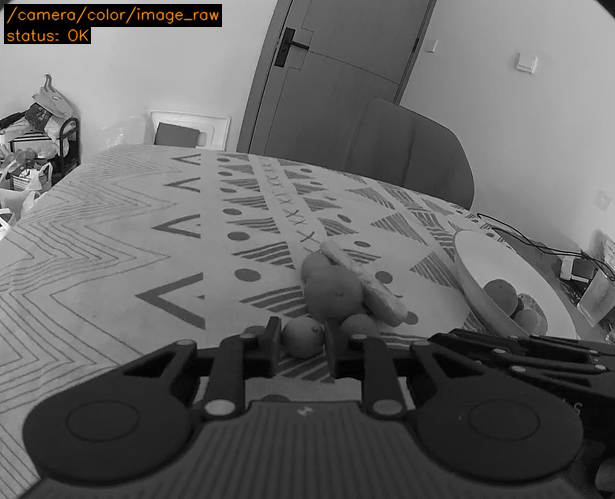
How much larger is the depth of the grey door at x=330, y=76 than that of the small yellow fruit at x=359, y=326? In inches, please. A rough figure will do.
47 in
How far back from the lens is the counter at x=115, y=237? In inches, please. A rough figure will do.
7 in
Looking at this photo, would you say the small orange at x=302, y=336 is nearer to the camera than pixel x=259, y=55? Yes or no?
yes
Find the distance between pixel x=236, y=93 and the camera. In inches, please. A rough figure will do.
52 in
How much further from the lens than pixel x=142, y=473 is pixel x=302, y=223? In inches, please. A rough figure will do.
10 in
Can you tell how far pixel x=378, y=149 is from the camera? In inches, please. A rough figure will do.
27 in
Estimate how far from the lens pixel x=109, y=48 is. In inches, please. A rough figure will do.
37 in
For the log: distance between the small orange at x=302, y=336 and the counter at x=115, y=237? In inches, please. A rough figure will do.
6 in
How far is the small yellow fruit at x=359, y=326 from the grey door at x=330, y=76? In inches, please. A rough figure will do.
63 in
